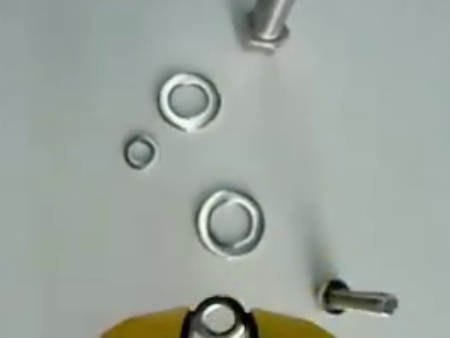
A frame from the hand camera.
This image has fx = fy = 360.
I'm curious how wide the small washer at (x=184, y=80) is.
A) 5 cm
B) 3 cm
B
